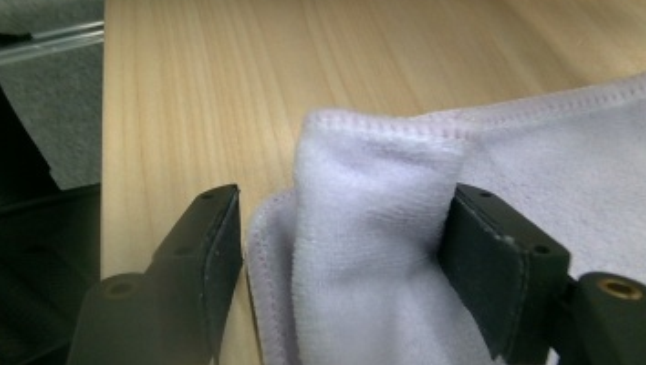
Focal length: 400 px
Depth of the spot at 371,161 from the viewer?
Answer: Around 10.1cm
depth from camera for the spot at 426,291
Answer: Around 9.3cm
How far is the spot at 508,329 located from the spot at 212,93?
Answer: Around 11.9cm
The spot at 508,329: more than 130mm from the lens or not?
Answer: No
